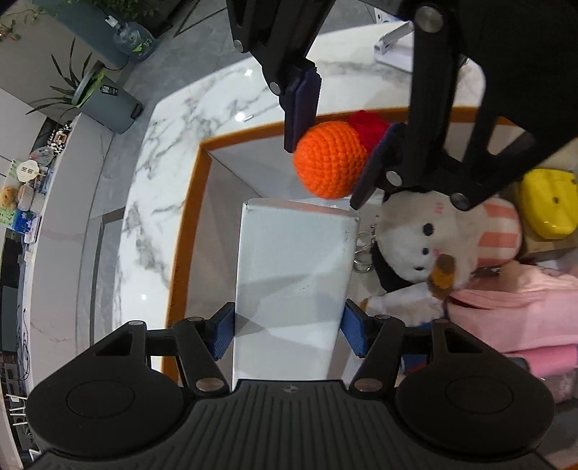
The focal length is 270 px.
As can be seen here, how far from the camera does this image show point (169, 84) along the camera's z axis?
1.309 m

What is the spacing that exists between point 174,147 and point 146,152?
82 mm

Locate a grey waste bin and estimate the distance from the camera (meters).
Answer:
(108, 105), 1.176 meters

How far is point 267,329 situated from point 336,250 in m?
0.049

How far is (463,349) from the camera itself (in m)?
0.070

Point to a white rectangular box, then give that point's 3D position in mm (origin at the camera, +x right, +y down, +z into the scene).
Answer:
[293,286], at (2, 21, 115)

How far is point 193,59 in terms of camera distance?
4.255 feet

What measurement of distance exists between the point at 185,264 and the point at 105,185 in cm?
156.6

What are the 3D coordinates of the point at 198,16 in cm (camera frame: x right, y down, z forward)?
(-74.9, -185.7, 157.2)

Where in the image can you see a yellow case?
(549, 202)

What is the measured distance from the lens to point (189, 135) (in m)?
0.368

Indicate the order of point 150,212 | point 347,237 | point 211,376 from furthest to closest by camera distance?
point 150,212 → point 347,237 → point 211,376

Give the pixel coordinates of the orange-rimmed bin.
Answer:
[188, 217]

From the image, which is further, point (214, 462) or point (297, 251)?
point (297, 251)

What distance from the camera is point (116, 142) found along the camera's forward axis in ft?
4.607

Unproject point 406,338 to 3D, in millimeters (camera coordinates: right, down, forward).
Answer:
(43, 36, 85)

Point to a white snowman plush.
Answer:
[430, 246]

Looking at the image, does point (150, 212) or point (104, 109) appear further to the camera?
point (104, 109)

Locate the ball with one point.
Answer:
(331, 159)

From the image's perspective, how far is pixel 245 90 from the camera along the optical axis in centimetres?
34.4

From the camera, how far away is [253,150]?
0.591 ft

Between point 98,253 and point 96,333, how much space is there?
1.384ft

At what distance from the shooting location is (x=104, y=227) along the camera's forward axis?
1196mm
